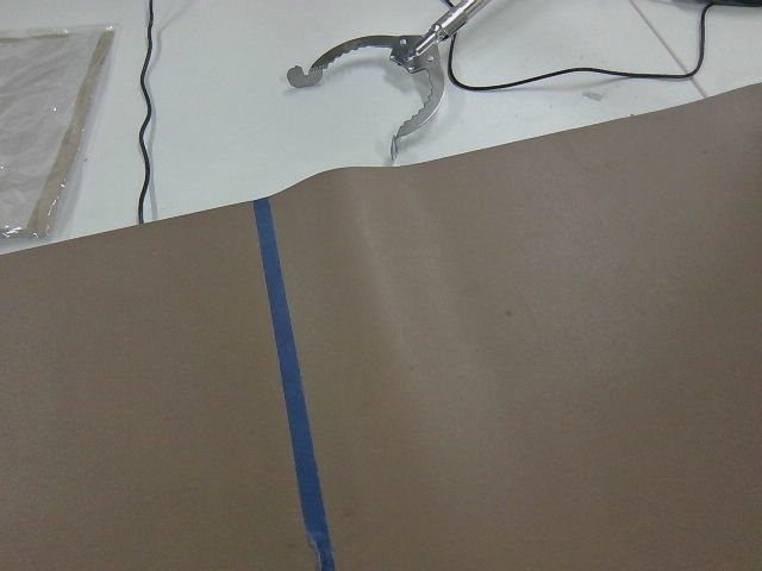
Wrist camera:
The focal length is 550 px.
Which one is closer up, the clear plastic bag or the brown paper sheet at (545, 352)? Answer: the brown paper sheet
